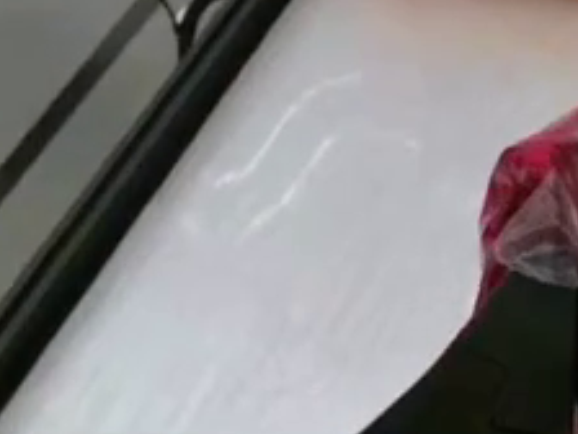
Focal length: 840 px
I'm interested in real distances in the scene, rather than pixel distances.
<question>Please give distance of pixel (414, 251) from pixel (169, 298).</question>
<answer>4.4 in</answer>
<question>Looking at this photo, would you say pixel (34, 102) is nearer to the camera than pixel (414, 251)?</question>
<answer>no</answer>
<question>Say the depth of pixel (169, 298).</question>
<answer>15.6 in</answer>
